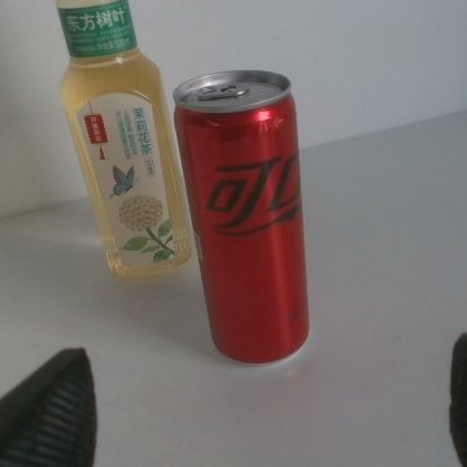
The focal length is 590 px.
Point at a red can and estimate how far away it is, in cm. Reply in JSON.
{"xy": [244, 221], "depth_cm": 26.8}
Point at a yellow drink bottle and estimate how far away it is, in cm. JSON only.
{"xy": [121, 169], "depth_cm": 36.4}
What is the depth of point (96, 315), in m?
0.38
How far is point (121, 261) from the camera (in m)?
0.40
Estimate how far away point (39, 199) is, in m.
0.52
